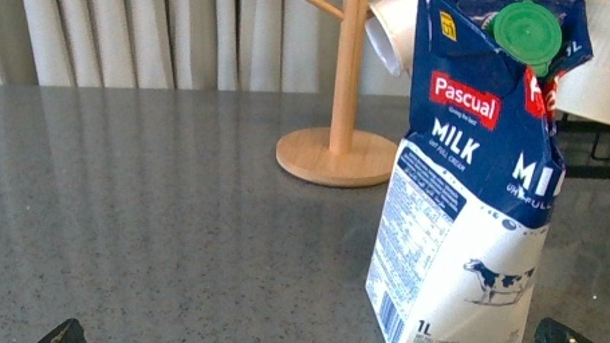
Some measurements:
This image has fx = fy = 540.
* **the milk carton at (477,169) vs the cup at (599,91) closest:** the milk carton
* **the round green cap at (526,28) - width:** 3.0 cm
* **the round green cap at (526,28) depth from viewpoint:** 22.9 cm
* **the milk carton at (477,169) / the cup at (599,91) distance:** 30.2 cm
